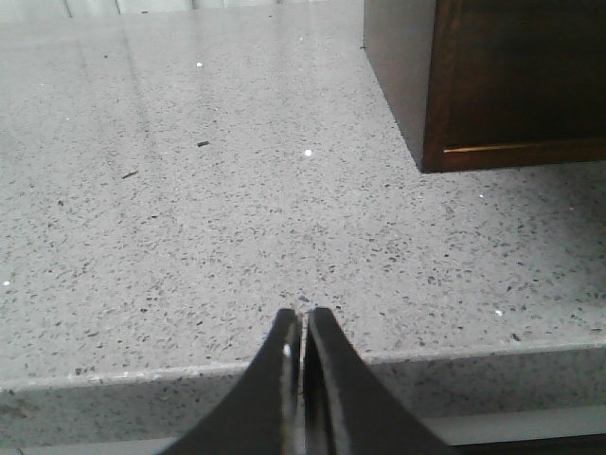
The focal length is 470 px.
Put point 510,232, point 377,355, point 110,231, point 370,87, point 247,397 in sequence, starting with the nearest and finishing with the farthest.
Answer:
1. point 247,397
2. point 377,355
3. point 510,232
4. point 110,231
5. point 370,87

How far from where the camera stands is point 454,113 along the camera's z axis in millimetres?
242

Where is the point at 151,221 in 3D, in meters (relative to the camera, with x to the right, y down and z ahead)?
(-0.080, 0.007, 0.246)

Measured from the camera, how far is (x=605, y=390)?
0.578 ft

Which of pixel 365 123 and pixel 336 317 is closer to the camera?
pixel 336 317

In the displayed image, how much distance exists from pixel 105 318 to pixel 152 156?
5.62 inches

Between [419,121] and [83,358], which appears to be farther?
[419,121]

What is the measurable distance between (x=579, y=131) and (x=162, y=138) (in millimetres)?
258

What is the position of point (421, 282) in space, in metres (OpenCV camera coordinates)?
(0.049, 0.031, 0.193)

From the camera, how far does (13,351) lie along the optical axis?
0.18m

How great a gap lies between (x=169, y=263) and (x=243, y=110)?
17.9 centimetres

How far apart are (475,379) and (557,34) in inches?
6.38

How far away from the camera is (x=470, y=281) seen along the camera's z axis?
192 mm

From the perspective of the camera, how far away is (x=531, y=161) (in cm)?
25.7

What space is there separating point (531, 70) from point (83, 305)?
23.3cm

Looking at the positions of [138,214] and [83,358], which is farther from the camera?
[138,214]

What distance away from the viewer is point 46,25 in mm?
671

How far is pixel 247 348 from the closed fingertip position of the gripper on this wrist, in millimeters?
64

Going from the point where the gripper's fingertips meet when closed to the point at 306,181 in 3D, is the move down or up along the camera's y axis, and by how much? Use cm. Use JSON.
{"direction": "up", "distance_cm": 4.9}

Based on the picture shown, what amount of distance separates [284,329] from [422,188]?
172 millimetres

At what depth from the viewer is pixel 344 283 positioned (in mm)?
197

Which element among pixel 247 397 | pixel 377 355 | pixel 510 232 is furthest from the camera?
pixel 510 232

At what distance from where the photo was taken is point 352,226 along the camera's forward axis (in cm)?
22.9

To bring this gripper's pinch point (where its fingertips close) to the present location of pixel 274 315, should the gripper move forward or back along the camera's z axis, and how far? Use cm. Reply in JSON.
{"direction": "forward", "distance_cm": 6.9}

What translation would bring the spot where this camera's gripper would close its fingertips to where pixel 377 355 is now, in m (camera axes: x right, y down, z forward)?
(0.027, 0.019, 0.051)

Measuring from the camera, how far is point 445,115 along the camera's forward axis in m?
0.24

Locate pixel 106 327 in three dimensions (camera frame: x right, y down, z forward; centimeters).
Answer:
(-7.8, 4.7, 18.8)
